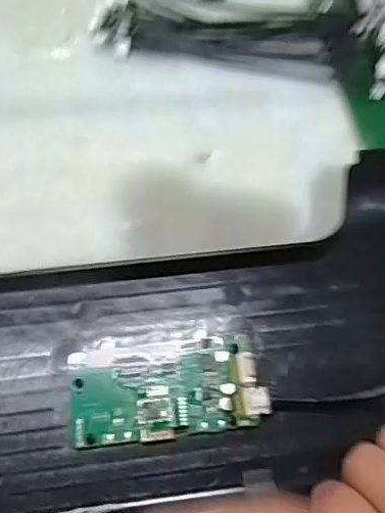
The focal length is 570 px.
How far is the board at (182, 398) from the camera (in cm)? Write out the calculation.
Endpoints: (68, 409), (270, 393)
Real size ~ 10.5 cm
Size in pixels = sqrt((270 - 68)**2 + (409 - 393)**2) = 203 px
Distance = focal length * real size / size in pixels = 570 * 10.5 / 203 = 29.5 cm
